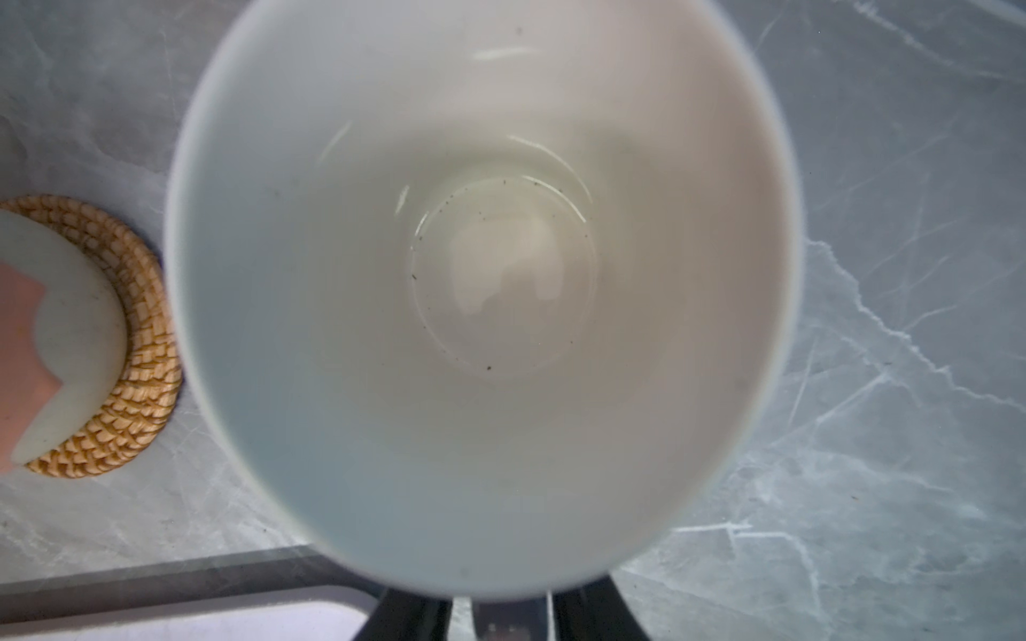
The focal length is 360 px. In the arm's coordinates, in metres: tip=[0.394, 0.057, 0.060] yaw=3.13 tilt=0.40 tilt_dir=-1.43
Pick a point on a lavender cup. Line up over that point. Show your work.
Lavender cup: at (487, 289)
Spot straight below the gripper: (512, 441)
Error right in the picture ≈ -0.009 m
Error up in the picture ≈ 0.056 m
Picture right, in the arm's axes = (cos(yaw), sin(yaw)) = (cos(3.13), sin(3.13)) = (-1.000, 0.012)
Picture up, in the arm's axes = (-sin(yaw), cos(yaw)) = (-0.012, -1.000)
Move = error right · picture right + error up · picture up = -0.009 · (-1.000, 0.012) + 0.056 · (-0.012, -1.000) = (0.008, -0.056) m
Goal = tip + move = (0.394, 0.057) + (0.008, -0.056) = (0.402, 0.001) m
Distance to move = √(0.008² + (-0.056)²) = 0.057 m
Lined up before moving (within 0.02 m)? 0.057 ≥ 0.02, so no
